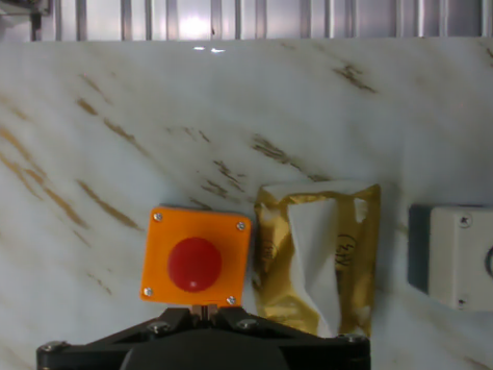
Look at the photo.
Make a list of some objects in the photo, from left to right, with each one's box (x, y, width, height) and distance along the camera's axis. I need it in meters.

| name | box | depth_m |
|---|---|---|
| orange box with red button | [140, 207, 112, 99] | 0.333 |
| gold foil packet | [254, 181, 127, 155] | 0.360 |

